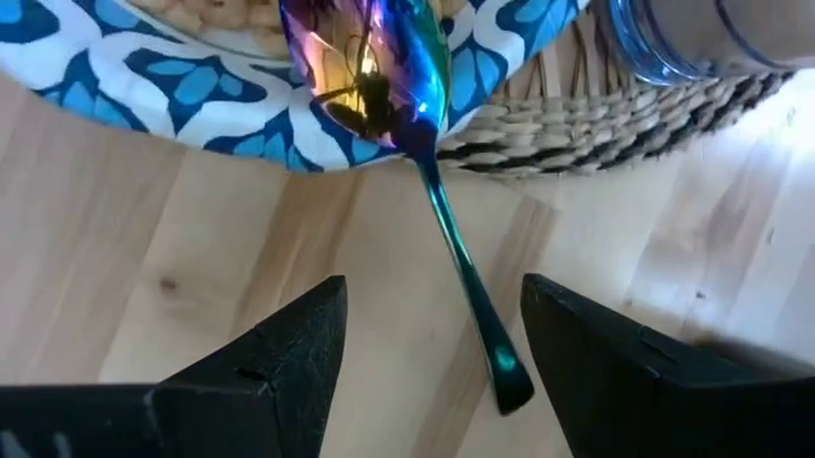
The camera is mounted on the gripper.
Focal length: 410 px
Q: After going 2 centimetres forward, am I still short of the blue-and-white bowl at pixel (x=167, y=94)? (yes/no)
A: No.
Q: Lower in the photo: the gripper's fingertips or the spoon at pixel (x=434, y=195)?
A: The gripper's fingertips.
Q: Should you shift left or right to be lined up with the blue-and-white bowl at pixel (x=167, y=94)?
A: Left.
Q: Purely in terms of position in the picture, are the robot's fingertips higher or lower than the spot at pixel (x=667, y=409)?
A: Higher.
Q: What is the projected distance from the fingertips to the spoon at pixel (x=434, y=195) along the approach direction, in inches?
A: 1.7 inches.
